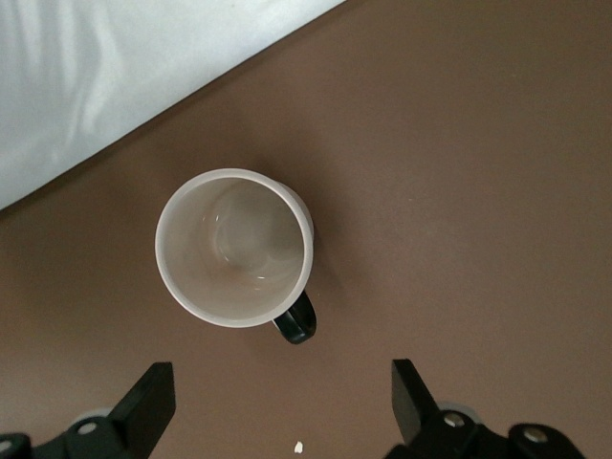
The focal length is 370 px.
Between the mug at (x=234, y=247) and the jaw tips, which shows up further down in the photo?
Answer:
the jaw tips
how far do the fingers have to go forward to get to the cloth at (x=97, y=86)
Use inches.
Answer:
approx. 6.0 in
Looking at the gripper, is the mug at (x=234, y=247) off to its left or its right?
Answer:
left
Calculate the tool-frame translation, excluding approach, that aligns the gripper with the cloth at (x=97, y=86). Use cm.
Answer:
15.8 cm left, 16.0 cm up
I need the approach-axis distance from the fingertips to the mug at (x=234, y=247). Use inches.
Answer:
approx. 5.7 in
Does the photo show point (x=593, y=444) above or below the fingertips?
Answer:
below
